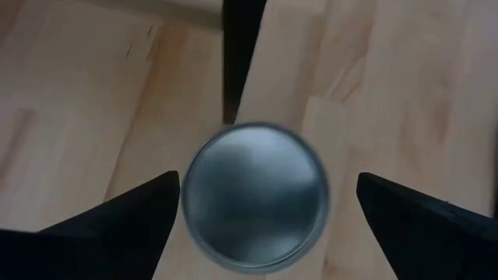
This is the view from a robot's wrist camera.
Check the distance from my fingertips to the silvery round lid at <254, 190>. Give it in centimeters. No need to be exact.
1

